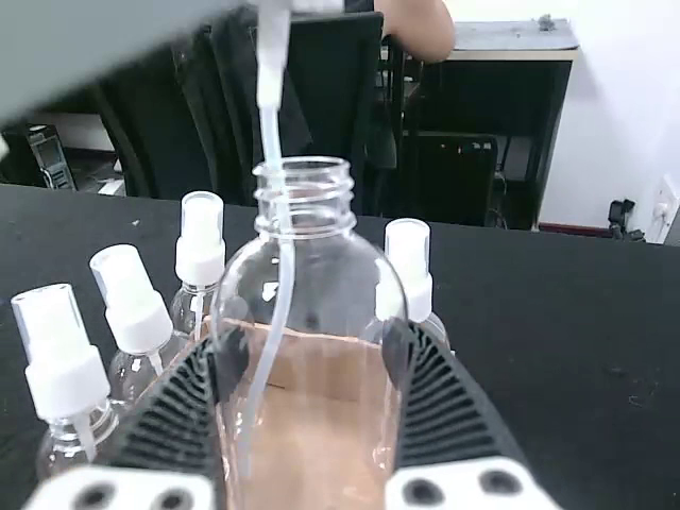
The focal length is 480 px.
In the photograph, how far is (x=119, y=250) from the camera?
18.6 centimetres

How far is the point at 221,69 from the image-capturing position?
25.94 inches

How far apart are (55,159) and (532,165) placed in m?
2.110

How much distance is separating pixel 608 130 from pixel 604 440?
5.812ft

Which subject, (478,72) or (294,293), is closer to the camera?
(294,293)

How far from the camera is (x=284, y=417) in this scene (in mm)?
109

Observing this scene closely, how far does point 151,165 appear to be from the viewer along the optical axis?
88.0 centimetres

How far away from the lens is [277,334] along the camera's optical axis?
0.348ft

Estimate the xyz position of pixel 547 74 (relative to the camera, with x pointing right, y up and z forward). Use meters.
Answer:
(0.769, 0.628, 1.739)

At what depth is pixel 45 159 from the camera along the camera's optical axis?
2.190 meters

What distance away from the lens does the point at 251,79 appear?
66.7 centimetres

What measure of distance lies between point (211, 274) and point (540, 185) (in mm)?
1972

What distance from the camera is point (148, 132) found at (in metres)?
0.831

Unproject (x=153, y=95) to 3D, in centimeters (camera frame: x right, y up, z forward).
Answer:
(-28.9, 24.9, 77.8)

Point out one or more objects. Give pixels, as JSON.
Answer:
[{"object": "clear uncapped bottle", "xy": [308, 308]}]

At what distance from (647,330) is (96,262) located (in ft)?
1.155

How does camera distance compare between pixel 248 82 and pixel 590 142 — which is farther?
pixel 590 142
